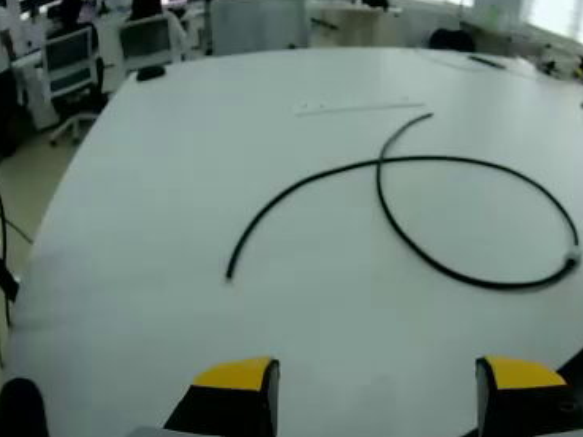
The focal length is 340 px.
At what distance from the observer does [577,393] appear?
0.176 meters

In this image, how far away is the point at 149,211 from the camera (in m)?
0.407

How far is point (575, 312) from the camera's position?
0.770 ft

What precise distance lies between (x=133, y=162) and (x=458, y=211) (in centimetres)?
49.7

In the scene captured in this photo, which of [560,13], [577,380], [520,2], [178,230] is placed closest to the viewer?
[577,380]

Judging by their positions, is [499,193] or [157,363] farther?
[499,193]

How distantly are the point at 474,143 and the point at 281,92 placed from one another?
43.1 cm

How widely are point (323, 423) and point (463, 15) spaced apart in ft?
10.477

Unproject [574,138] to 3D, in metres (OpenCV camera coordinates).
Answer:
(0.634, -0.189, 0.548)

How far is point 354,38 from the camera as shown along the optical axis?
131.98 inches

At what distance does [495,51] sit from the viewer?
1.981 meters

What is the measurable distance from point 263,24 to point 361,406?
4.715 feet

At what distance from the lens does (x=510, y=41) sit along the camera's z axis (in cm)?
183.2

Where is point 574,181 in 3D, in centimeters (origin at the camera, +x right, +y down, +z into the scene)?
(46.7, -6.3, 41.2)

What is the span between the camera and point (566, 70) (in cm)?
101.4

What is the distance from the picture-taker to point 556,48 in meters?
1.042

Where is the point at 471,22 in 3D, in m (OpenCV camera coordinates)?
(1.404, -1.670, 2.155)

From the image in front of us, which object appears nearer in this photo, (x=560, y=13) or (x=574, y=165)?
(x=574, y=165)

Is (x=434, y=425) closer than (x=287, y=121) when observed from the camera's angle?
Yes

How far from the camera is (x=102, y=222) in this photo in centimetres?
39.6

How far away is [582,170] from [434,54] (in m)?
0.880

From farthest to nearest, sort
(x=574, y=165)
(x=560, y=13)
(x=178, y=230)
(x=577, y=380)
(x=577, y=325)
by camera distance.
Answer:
1. (x=560, y=13)
2. (x=574, y=165)
3. (x=178, y=230)
4. (x=577, y=325)
5. (x=577, y=380)

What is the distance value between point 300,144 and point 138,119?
0.397 m
